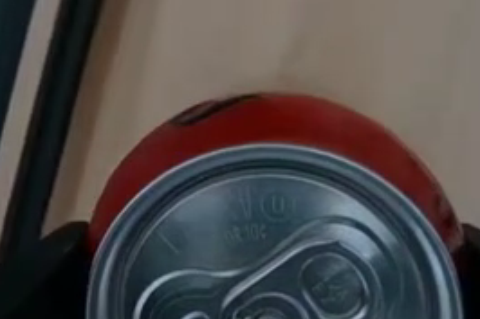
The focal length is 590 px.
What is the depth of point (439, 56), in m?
0.205
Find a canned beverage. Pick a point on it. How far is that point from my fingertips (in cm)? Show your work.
Where the fingertips would meet: pixel (269, 254), depth ≈ 11.0 cm
Canned beverage: pixel (276, 318), depth ≈ 8.1 cm
Ahead = object depth - fingertip depth = 8.1 - 11.0 = -2.9 cm
Right of the fingertips ≈ -0.2 cm
Down from the fingertips ≈ 0.4 cm
Total distance = sqrt(ahead^2 + right^2 + down^2) = sqrt((-2.9)^2 + (-0.2)^2 + 0.4^2) = 2.9 cm
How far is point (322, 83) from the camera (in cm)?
20.8
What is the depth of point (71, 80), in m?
0.357
